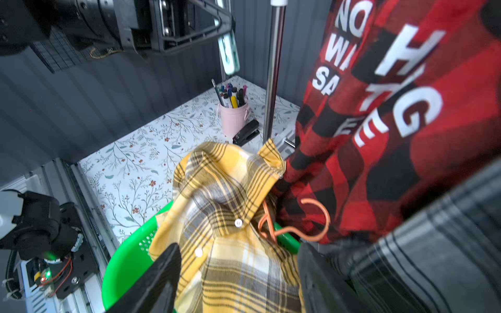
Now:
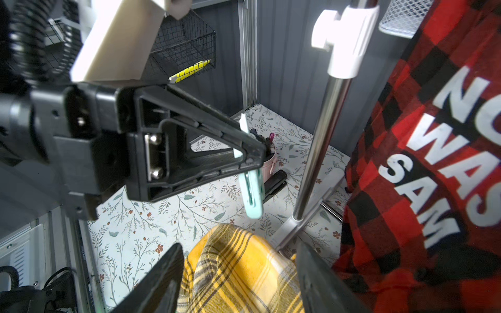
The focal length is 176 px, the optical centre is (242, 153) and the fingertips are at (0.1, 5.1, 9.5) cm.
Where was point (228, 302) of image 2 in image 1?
[211, 173]
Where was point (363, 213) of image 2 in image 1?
[305, 119]
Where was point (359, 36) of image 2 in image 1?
out of view
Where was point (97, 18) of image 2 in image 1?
out of view
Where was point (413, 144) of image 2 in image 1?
[328, 57]
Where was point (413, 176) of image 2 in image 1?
[329, 78]
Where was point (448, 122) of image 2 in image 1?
[341, 35]
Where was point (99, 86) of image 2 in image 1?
out of view
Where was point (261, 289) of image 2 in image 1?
[235, 173]
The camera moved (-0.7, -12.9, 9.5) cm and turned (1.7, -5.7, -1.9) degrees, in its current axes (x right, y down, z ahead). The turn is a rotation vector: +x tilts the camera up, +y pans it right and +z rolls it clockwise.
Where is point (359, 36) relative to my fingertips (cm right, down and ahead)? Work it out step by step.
In image 1: out of view, so can't triangulate
Estimated depth ≈ 14.2 cm
Right of the camera ≈ 9.5 cm
Down from the camera ≈ -8.9 cm
From the fingertips = (right, down, depth) − fingertips = (9.5, -8.9, 14.2) − (0.1, 5.1, 9.5) = (9.4, -14.0, 4.7) cm
Would closing now pinch that exact spot? no
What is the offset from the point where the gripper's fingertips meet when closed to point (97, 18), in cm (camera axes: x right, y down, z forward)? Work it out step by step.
In image 1: out of view, so can't triangulate
Estimated depth ≈ 8.8 cm
Right of the camera ≈ -7.3 cm
Down from the camera ≈ -6.4 cm
From the fingertips = (right, down, depth) − fingertips = (-7.3, -6.4, 8.8) − (0.1, 5.1, 9.5) = (-7.4, -11.5, -0.7) cm
Would closing now pinch that exact spot? no
